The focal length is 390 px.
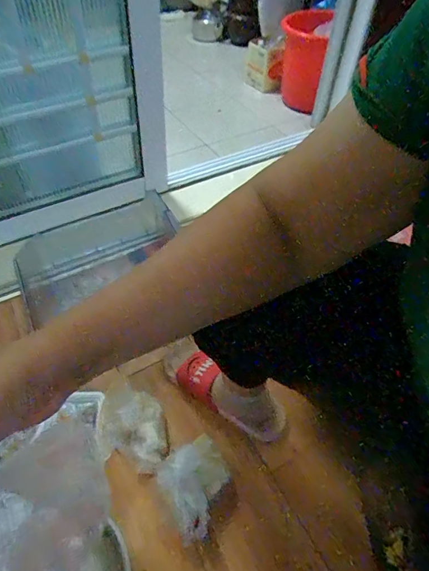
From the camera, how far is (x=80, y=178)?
3.418 ft

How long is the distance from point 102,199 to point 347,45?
0.922m

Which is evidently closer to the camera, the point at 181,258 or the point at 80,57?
the point at 181,258

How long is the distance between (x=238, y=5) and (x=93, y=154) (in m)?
1.552

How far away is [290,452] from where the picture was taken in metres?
0.750

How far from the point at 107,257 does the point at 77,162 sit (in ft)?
0.886

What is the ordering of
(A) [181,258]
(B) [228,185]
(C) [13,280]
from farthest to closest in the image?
(B) [228,185] → (C) [13,280] → (A) [181,258]

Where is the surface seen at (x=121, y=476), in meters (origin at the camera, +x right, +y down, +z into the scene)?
(-0.156, 0.312, 0.684)

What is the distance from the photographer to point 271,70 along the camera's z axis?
1607 millimetres

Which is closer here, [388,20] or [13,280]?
[13,280]

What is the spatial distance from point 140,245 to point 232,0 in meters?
1.649

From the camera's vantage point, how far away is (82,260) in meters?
0.992

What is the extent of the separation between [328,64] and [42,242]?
1106mm

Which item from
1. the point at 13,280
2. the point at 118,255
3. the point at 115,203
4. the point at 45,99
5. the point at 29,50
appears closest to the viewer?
the point at 29,50

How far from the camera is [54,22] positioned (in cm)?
70.3

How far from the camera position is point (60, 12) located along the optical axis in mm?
696

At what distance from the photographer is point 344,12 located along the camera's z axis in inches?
45.75

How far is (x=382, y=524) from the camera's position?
2.235 ft

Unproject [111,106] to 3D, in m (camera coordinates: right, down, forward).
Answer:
(-0.257, -0.451, 0.927)

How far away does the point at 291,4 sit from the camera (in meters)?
1.543

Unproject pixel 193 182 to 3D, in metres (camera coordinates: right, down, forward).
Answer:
(-0.068, -0.332, 1.234)

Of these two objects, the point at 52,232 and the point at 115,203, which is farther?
the point at 115,203

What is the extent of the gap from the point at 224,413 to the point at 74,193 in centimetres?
70.0
